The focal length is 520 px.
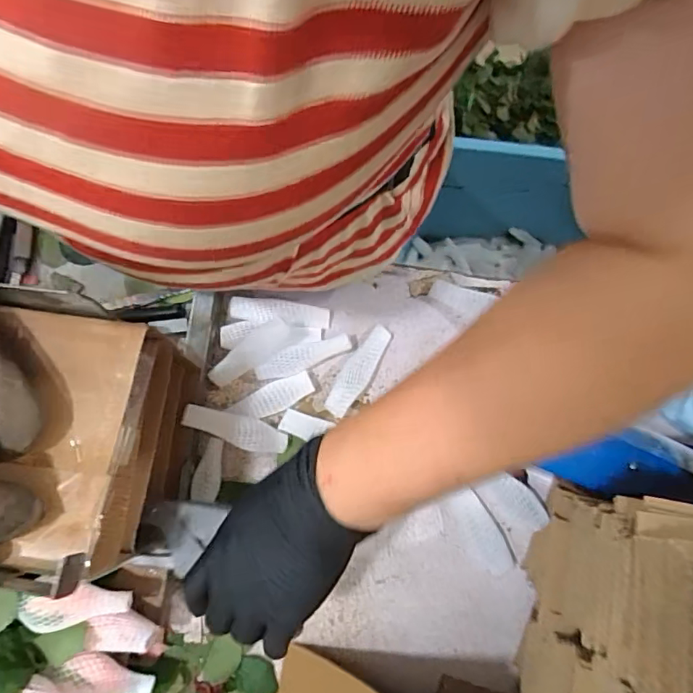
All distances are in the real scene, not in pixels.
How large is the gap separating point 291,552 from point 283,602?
0.106 feet

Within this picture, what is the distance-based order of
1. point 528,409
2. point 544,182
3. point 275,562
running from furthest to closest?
point 544,182, point 275,562, point 528,409

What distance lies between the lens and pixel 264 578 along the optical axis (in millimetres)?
283

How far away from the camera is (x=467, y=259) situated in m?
1.381

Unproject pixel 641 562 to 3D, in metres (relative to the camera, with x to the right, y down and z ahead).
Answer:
(0.150, 0.110, 0.257)

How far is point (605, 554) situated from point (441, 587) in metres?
0.163

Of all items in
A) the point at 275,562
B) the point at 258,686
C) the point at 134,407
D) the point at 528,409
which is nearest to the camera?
the point at 528,409

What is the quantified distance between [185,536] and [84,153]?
0.261m

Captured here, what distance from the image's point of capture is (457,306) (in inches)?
19.37

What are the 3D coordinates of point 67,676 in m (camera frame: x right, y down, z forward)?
(-0.201, 0.239, 0.370)

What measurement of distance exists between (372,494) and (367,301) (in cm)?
27.2

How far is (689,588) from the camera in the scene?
0.214 meters

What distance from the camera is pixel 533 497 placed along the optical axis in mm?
445

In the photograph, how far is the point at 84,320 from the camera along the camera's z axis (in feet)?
1.063

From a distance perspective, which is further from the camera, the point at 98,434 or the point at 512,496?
the point at 512,496

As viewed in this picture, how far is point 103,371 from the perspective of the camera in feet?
1.029

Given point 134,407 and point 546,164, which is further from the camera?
point 546,164

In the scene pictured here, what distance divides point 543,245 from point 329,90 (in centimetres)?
122.8

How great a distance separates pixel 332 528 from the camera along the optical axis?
26.0 cm

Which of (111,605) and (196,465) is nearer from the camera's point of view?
(111,605)

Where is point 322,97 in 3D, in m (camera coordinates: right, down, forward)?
(-0.008, -0.079, 0.171)

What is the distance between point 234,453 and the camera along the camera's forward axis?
46.1 cm

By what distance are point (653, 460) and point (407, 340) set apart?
22.5cm
